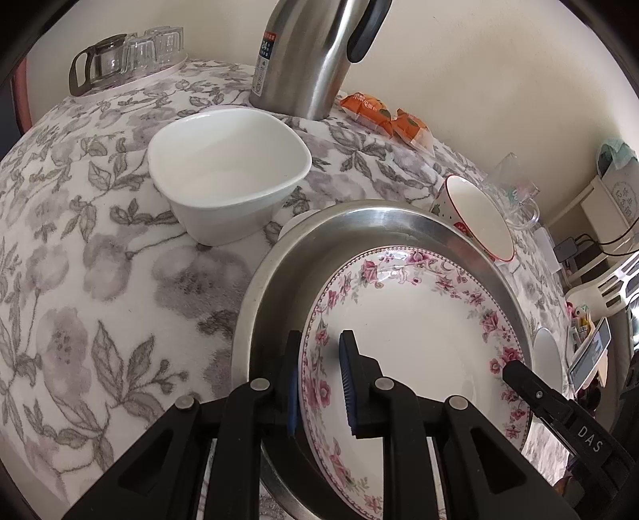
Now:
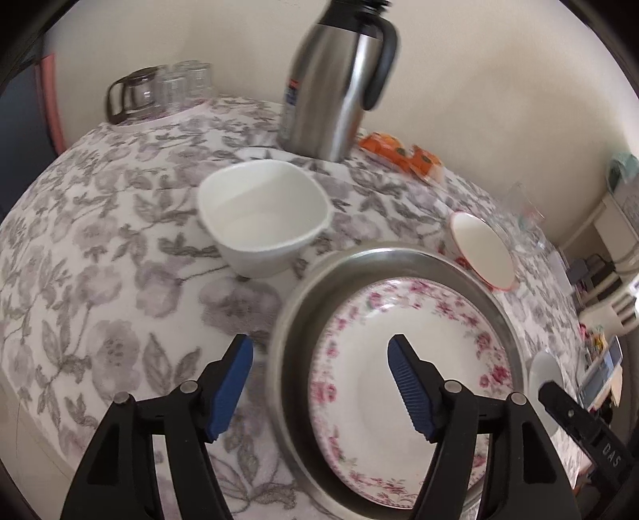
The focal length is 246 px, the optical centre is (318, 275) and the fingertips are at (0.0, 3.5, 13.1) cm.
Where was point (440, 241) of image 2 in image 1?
[434, 205]
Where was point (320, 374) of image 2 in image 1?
[311, 367]
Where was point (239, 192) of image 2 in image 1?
[201, 147]
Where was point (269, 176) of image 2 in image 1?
[237, 126]
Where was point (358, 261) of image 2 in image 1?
[344, 222]
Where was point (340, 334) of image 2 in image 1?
[330, 313]
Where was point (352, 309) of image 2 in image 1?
[344, 281]
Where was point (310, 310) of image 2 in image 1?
[284, 284]
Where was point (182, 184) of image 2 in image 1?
[141, 146]
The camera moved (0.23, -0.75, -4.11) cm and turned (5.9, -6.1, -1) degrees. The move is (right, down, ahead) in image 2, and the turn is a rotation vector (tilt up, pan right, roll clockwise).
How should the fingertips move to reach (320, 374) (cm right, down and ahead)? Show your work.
Match in image 1: (311, 367)
Lens distortion: too large to triangulate
Depth by eye ≈ 15.0 cm
Right of the camera ≈ 0.2 cm
Down from the camera ≈ 6.4 cm
From the fingertips = (right, down, depth) − fingertips = (0.2, 6.4, 15.0) − (0.0, 3.5, 13.1) = (0.2, 2.9, 1.9) cm
Between the fingers? no
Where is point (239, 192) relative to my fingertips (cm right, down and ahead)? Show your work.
Match in image 1: (201, 147)
Lens distortion: too large to triangulate
Depth by eye ≈ 23.5 cm
Right of the camera ≈ -8.1 cm
Down from the camera ≈ -8.6 cm
From the fingertips = (right, down, depth) − fingertips = (-8.1, -8.6, 23.5) − (0.0, 3.5, 13.1) = (-8.1, -12.1, 10.4) cm
Between the fingers? no
